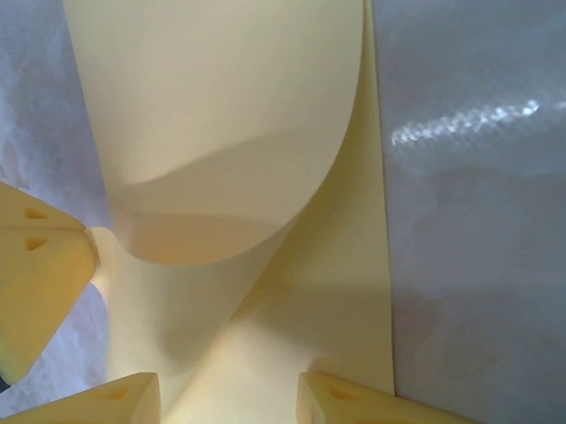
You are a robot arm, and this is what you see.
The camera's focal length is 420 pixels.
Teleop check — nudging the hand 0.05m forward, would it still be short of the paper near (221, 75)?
nope
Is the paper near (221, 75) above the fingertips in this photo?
yep
